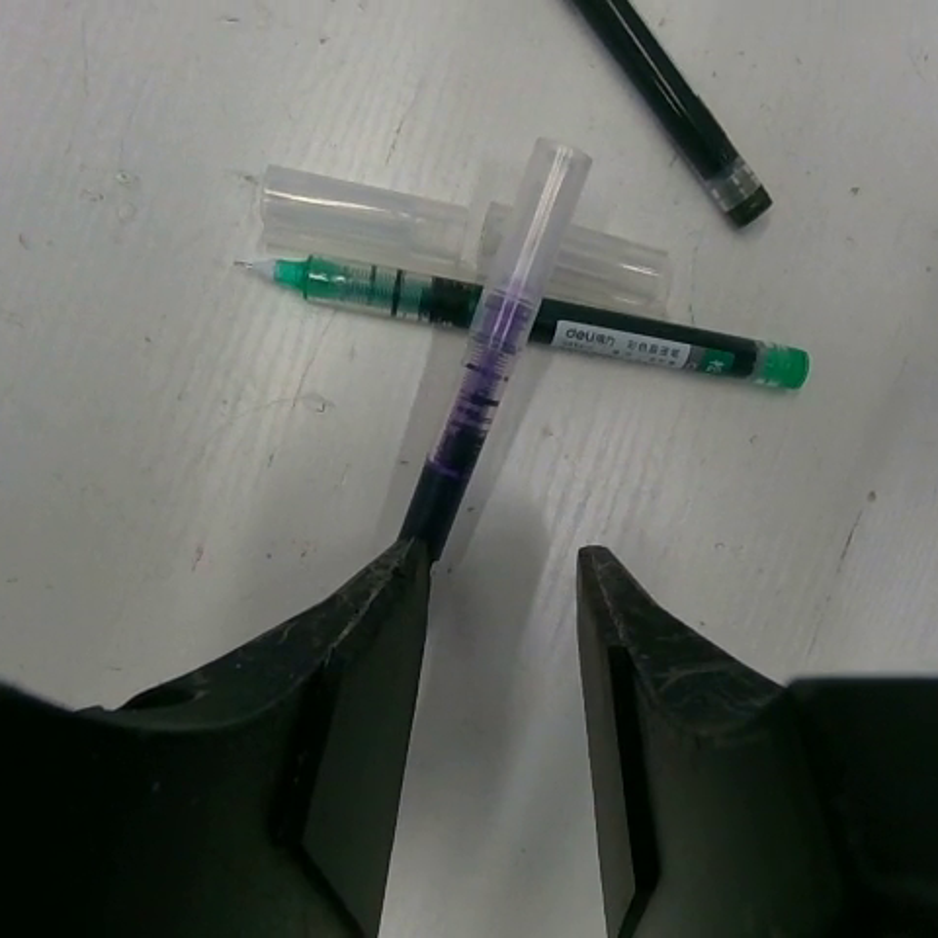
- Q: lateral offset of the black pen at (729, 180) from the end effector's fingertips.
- Right: 1.9 inches.
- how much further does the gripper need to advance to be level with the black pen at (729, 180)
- About 2.9 inches.
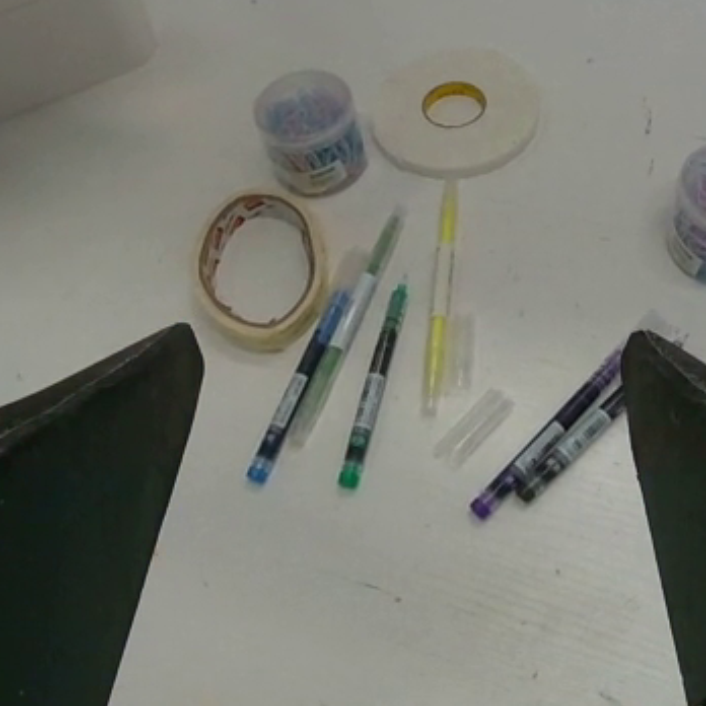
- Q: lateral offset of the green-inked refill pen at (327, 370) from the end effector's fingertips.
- Left: 2.2 inches.
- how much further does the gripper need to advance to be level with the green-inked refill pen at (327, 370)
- About 5.4 inches.
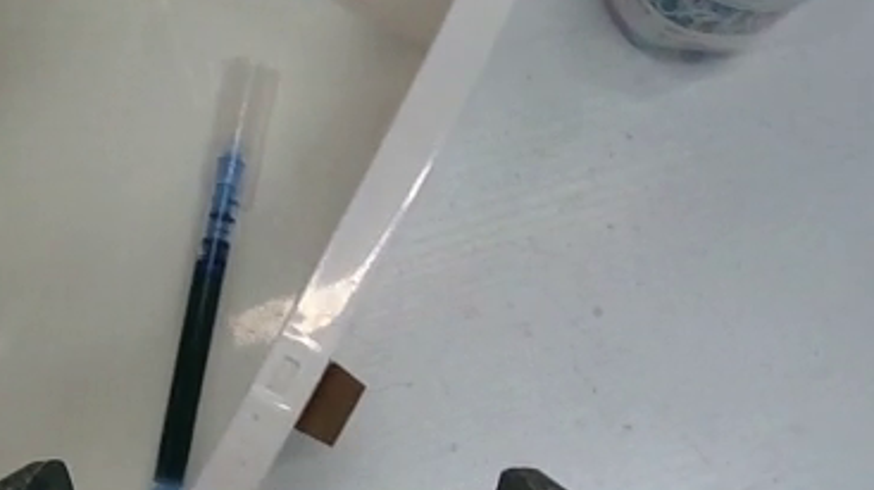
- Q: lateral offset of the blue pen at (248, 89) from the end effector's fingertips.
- Left: 0.7 inches.
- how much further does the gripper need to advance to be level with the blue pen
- About 7.1 inches.
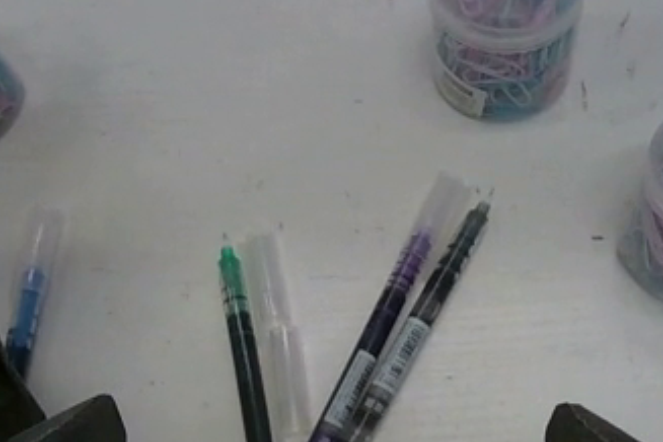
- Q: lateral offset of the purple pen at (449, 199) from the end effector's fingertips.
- Right: 1.5 inches.
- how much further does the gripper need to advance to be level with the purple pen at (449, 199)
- About 6.4 inches.
